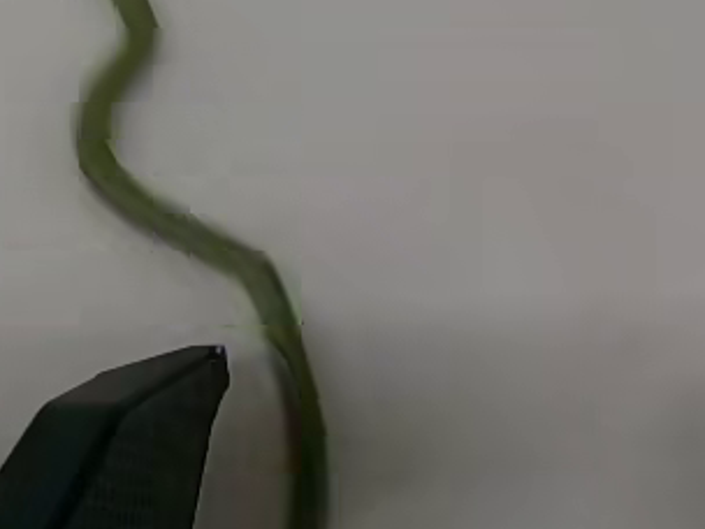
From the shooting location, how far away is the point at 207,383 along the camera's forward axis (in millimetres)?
92

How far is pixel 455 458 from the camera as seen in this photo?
4.53 inches

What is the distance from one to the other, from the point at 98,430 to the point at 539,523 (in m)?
0.06

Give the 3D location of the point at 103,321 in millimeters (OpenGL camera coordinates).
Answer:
(-28, -7, -109)

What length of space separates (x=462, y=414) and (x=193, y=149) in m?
0.05

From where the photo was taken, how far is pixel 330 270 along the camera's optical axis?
0.12 metres

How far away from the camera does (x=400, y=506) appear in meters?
0.11

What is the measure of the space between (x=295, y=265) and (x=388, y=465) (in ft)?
0.09

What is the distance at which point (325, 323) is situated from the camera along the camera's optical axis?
117 millimetres

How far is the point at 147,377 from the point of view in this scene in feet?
0.28

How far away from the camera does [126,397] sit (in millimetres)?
78

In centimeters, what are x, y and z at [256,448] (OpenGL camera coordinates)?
(-1.1, -2.2, -10.8)

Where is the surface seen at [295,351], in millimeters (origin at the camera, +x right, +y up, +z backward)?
(-7, -11, -114)

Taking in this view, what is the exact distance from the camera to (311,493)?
0.11 m

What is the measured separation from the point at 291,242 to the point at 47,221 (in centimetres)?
2.9

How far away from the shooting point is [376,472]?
0.363ft

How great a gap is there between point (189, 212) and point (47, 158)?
18 millimetres
